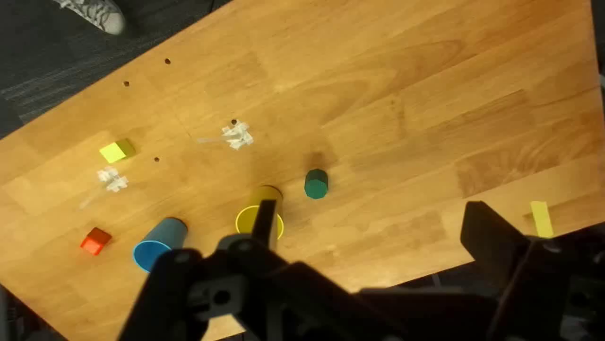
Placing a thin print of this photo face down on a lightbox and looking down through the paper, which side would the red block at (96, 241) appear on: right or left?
right
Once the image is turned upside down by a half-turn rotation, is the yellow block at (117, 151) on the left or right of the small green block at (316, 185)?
right
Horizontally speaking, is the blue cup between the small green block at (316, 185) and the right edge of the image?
no
